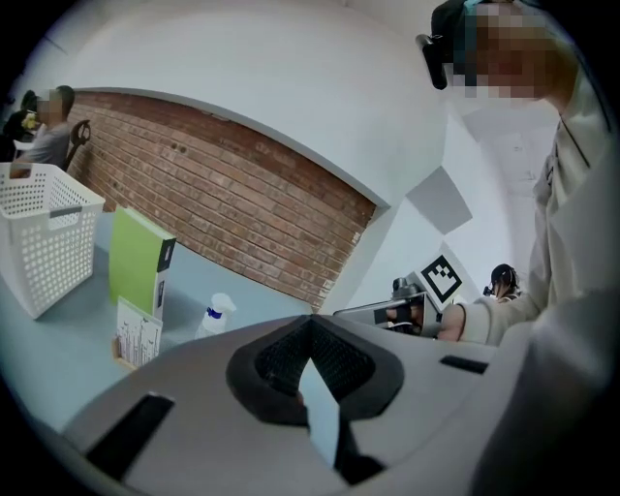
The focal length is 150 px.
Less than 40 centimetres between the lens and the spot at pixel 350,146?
no
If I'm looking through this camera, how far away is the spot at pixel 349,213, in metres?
0.763 metres
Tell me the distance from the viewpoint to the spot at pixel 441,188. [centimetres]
50.1 centimetres
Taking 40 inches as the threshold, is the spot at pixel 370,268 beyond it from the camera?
no
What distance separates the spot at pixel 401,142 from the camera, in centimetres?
60.0 centimetres
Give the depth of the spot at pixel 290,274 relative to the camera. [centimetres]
76.0 centimetres
